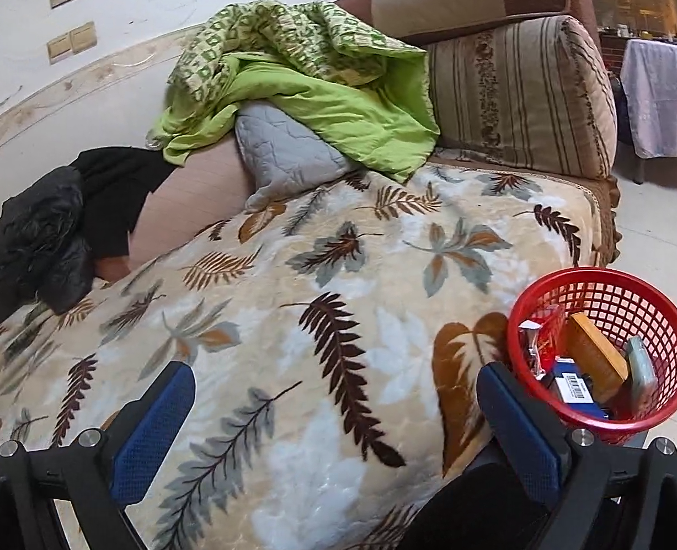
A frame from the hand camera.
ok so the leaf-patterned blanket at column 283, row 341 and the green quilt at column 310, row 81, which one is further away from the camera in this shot green quilt
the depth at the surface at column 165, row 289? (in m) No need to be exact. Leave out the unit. 0.54
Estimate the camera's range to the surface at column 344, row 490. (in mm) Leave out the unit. 226
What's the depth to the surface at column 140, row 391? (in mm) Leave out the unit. 345
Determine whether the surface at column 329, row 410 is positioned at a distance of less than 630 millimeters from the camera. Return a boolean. True
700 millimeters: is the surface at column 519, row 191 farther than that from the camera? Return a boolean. False
